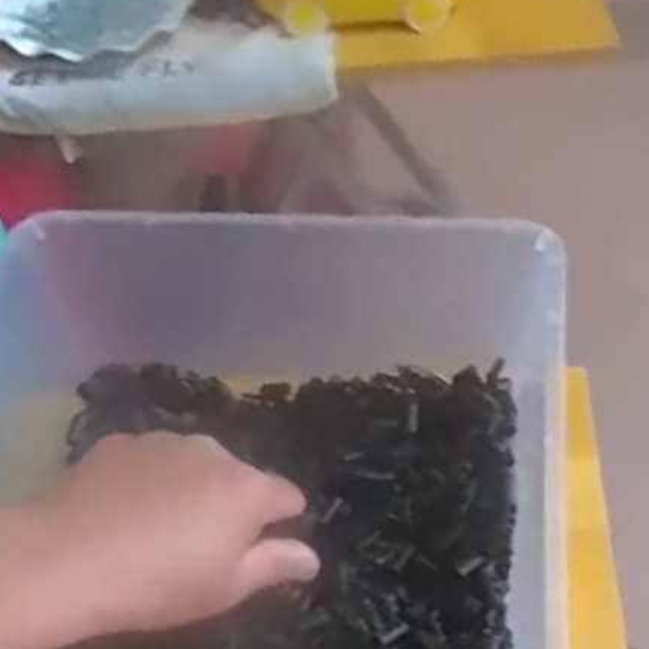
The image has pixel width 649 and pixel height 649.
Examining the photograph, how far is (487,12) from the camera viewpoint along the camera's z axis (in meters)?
0.92

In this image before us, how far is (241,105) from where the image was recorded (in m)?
0.91

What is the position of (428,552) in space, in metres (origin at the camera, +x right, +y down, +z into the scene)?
(0.055, 0.121, 0.483)

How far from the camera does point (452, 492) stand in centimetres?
50.7

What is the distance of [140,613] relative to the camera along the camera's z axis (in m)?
0.38

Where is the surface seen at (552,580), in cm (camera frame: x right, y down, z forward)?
(9.1, 10.1, 35.6)

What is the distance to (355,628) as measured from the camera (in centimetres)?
45.6

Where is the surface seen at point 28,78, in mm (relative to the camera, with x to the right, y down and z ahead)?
(-258, -211, 928)

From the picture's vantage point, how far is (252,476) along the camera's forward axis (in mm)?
414

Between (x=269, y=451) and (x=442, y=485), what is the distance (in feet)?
0.37

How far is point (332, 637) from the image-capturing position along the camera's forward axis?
458 millimetres

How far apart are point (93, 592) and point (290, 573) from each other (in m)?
0.10

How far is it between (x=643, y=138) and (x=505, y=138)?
0.736ft

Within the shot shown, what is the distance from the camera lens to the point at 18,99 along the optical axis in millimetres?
933

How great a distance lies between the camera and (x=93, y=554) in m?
0.36
